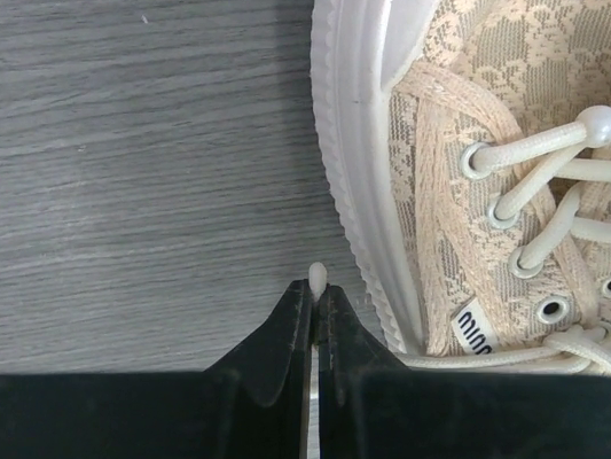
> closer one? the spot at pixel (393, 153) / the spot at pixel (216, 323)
the spot at pixel (393, 153)
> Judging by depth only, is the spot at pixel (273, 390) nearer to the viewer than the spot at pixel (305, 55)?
yes
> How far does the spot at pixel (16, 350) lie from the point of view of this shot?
~17.1cm
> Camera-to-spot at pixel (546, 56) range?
~12.7cm
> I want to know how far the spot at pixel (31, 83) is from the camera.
~14.7cm
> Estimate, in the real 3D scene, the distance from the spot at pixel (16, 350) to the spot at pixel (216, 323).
~6.8cm
